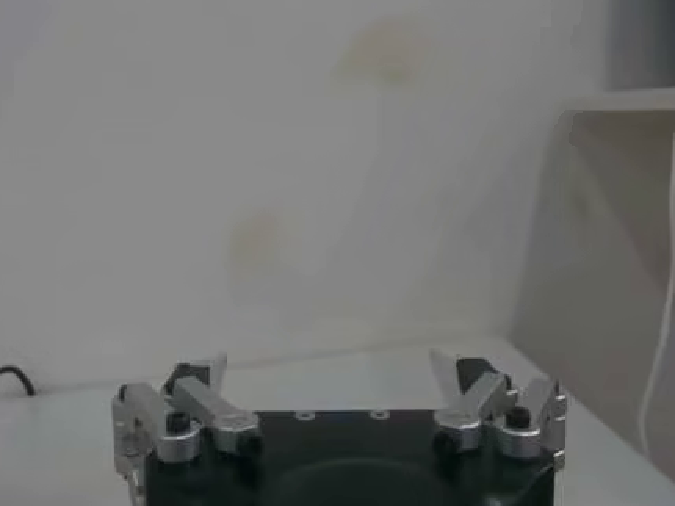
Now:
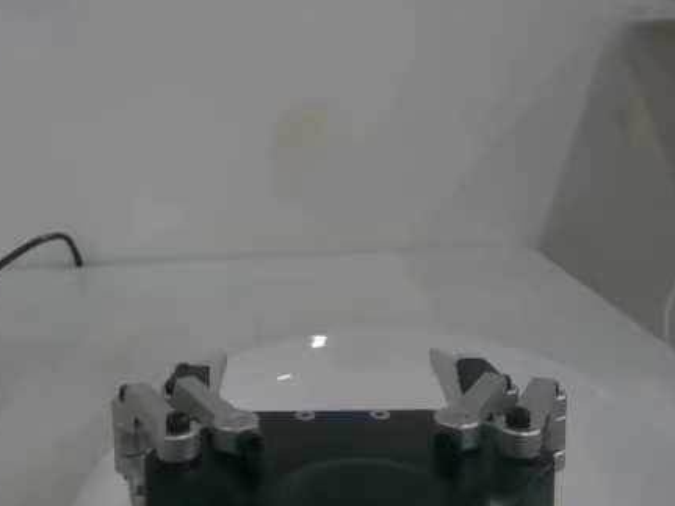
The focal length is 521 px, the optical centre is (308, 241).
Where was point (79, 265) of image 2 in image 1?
[30, 395]
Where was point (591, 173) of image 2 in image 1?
[553, 259]
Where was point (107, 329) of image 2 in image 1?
[49, 479]
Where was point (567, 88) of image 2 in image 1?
[518, 179]
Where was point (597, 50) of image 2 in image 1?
[543, 141]
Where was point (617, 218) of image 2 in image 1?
[586, 301]
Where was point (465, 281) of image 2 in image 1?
[432, 389]
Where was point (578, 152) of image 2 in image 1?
[538, 240]
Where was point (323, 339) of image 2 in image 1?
hidden
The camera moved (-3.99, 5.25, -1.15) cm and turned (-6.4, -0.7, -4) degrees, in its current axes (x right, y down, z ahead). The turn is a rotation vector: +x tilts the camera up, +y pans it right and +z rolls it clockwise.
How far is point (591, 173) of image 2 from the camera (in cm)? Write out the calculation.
In image 1: (553, 259)
Lens distortion: small
With the camera's turn undone = (553, 259) rotated by (6.4, 0.7, 4) degrees = (561, 218)
Shift in y = 218 - 173 = 45 px
Pixels from centre = 218 - 241 = -23 px
Depth = (focal length × move down - pixels from centre × move ahead) / shift = (521 × 5.25 - (-23) × (-1.15)) / 45 = (2735.25 - 26.45) / 45 = 2708.8 / 45 = 60.2 cm
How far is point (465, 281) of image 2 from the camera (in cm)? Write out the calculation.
In image 1: (432, 389)
Lens distortion: small
With the camera's turn undone = (432, 389) rotated by (6.4, 0.7, 4) degrees = (427, 336)
Shift in y = 336 - 281 = 55 px
Pixels from centre = 336 - 241 = 95 px
Depth = (focal length × move down - pixels from centre × move ahead) / shift = (521 × 5.25 - 95 × (-1.15)) / 55 = (2735.25 - (-109.25)) / 55 = 2844.5 / 55 = 51.7 cm
